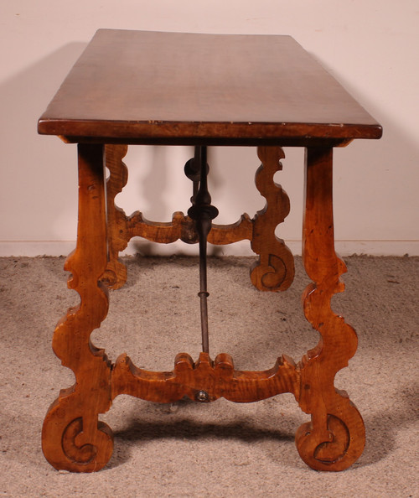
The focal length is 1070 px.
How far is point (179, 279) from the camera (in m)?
3.350
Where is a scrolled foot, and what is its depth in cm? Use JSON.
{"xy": [76, 445], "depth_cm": 233.9}
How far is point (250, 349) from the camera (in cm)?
287.3
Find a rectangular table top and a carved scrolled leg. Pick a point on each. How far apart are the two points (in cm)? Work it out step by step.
Rectangular table top: at (202, 92), depth ≈ 222.5 cm
Carved scrolled leg: at (75, 340), depth ≈ 226.5 cm
Difference in the image plane ≈ 58.6 cm
Depth difference = 226.5 − 222.5 = 4.0 cm
Straight-line distance = √(difference in the image plane² + depth difference²) = √(58.6² + 4.0²) = 58.7 cm
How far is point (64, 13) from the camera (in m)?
3.289
